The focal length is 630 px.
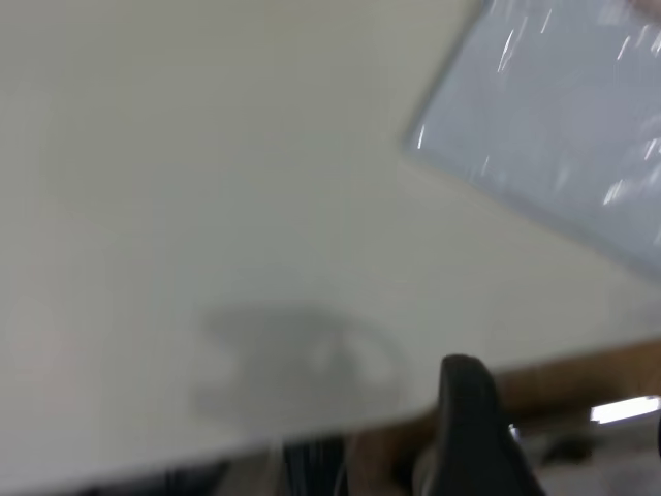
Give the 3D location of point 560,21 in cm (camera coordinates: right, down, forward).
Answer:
(20.1, -21.2, 57.8)

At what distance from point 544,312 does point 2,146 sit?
487mm

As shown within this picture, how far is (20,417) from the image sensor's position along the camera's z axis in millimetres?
523

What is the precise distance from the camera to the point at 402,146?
0.563 metres

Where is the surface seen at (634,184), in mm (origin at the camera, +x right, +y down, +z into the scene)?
(263, -63, 566)

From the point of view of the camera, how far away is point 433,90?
56.4 centimetres

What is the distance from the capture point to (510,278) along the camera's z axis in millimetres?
556

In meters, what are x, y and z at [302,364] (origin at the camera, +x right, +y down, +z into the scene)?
(-0.030, 0.093, 0.539)

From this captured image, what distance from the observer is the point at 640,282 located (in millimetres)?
561

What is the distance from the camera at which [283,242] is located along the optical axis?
0.548 m

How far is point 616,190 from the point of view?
22.26 inches

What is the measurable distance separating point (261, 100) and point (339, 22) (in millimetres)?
101

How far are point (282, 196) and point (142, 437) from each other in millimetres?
233

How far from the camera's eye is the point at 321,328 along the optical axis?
1.781 feet

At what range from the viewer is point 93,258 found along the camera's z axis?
1.765 ft

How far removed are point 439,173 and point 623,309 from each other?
20.0 centimetres

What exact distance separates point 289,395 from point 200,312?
4.06 inches

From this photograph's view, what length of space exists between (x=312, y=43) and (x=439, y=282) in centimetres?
24.1
